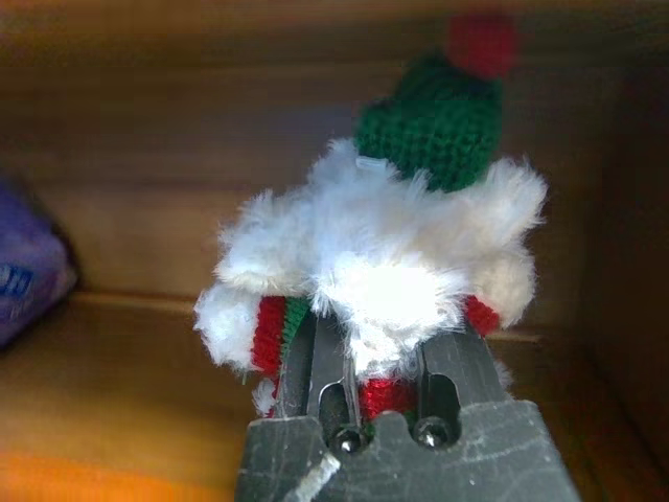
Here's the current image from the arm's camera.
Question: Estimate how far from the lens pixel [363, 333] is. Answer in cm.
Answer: Estimated at 7.5cm.

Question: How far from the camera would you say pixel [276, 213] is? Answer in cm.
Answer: Pixel [276, 213] sits about 9.3cm away.

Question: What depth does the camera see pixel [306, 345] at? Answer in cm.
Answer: It's about 7.8cm away.

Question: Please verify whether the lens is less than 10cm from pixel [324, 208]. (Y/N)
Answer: Y

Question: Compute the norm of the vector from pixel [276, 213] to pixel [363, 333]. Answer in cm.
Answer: Roughly 3.5cm.

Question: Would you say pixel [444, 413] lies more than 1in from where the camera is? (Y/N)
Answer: Y

